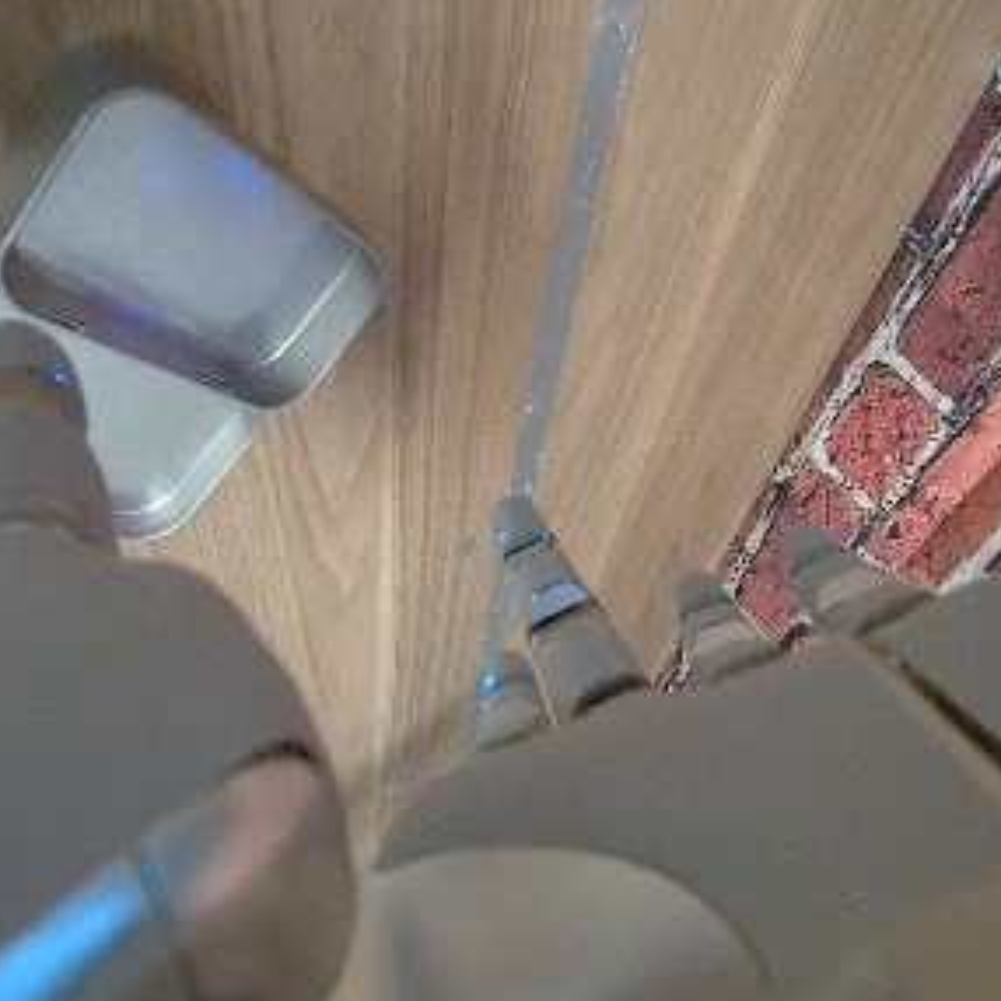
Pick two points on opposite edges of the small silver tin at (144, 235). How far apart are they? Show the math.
True span ≈ 9.8 cm
Edge pixels: (10, 138), (328, 368)
Apparent span = √((328 - 10)² + (368 - 138)²) = 392 px
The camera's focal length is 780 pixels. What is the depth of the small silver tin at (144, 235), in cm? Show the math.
Distance = focal length × true span / apparent span = 780 × 9.8 / 392 = 19.5 cm
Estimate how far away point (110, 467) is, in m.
0.243
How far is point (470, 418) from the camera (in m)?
0.334
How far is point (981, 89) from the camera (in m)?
0.397
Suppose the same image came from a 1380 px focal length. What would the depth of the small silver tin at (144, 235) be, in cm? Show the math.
Distance = focal length × true span / apparent span = 1380 × 9.8 / 392 = 34.5 cm
